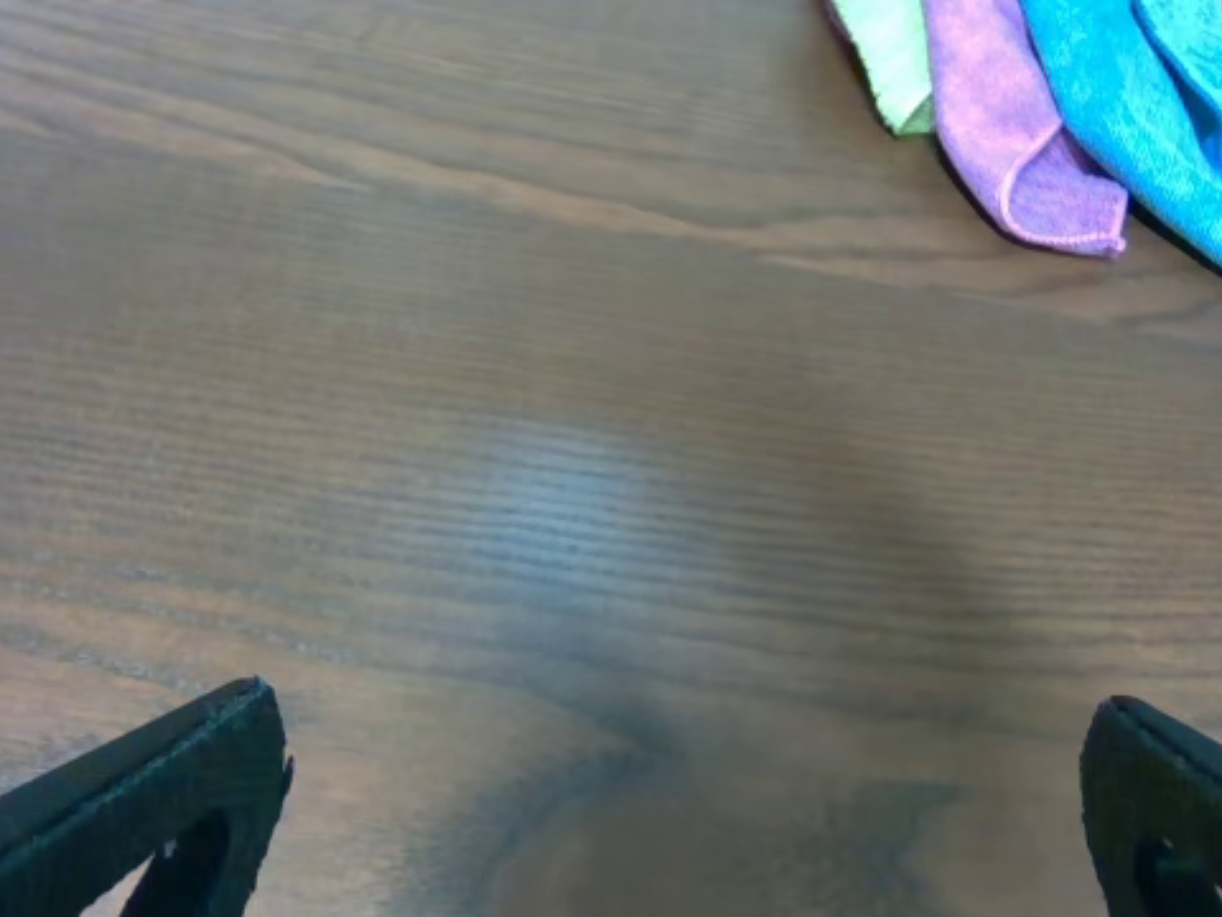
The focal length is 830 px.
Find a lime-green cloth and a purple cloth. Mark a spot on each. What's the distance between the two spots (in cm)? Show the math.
Lime-green cloth: pixel (907, 80), depth ≈ 34.9 cm
Purple cloth: pixel (1055, 202), depth ≈ 33.4 cm
Difference in the image plane ≈ 7.9 cm
Depth difference = 34.9 − 33.4 = 1.5 cm
Total distance = √(difference in the image plane² + depth difference²) = √(7.9² + 1.5²) = 8.0 cm
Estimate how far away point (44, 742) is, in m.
0.177
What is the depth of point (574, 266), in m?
0.285
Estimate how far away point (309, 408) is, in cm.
23.5
